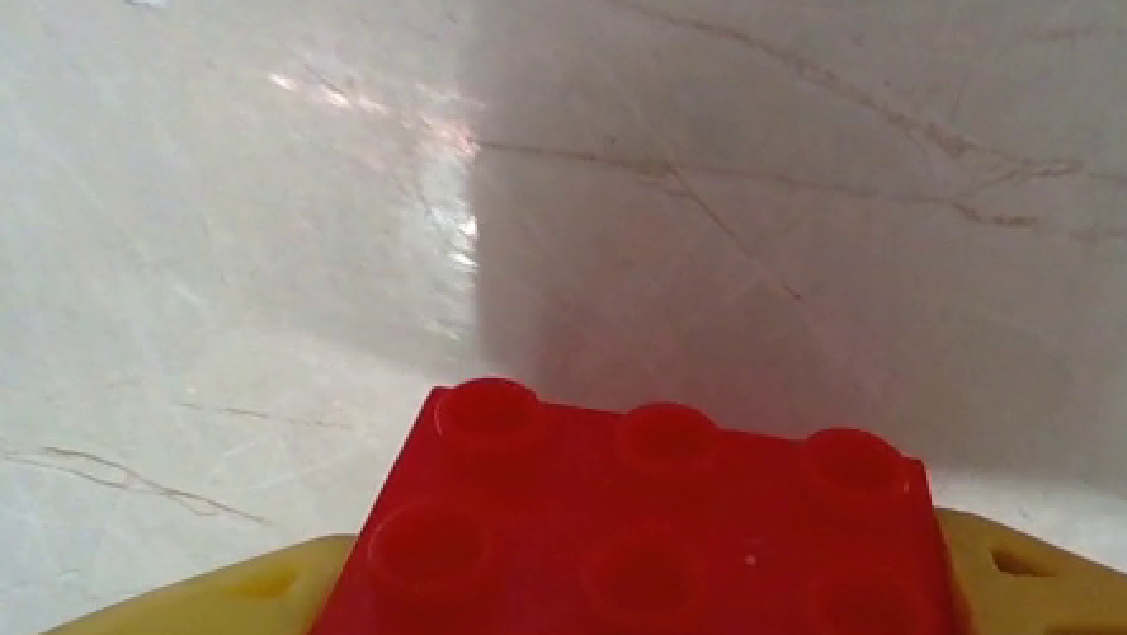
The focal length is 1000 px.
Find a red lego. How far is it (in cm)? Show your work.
Position in the image: (645, 610)
Edges: (331, 596), (950, 596)
Span in the image = 950 - 331 = 619 px
Physical span ≈ 4.8 cm
Depth = focal length · physical span / span in the image = 1000 · 4.8 / 619 = 7.8 cm
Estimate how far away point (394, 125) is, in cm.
10.2
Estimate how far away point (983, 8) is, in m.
0.085
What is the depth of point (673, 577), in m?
0.074
